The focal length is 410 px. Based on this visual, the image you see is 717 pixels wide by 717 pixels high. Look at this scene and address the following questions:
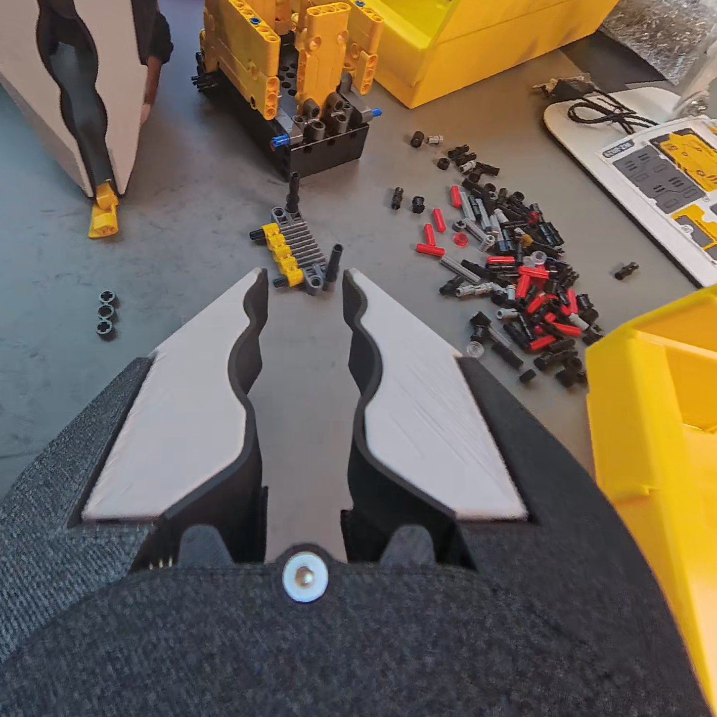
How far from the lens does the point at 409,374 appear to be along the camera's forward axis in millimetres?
92

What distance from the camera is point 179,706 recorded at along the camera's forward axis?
0.04 meters

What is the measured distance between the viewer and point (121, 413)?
7.6cm

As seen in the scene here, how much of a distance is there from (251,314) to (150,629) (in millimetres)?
76

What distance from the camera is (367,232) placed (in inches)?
9.12

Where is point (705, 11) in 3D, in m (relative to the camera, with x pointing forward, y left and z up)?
(0.375, -0.309, 0.316)

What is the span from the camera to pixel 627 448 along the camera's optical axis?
0.544 ft

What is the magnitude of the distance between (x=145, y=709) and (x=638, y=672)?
0.06 metres

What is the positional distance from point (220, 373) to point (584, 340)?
0.21 m

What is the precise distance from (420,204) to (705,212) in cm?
20.1

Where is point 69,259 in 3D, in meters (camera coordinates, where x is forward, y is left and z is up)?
(0.179, 0.142, 0.049)

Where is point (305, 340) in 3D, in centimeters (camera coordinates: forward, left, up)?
(19.6, 2.7, 1.0)

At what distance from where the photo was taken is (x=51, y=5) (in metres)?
0.17

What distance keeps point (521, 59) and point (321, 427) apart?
0.35 meters

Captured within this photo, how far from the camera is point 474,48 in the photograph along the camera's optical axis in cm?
26.7

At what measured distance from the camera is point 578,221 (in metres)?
0.28

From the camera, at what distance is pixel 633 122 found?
0.32m
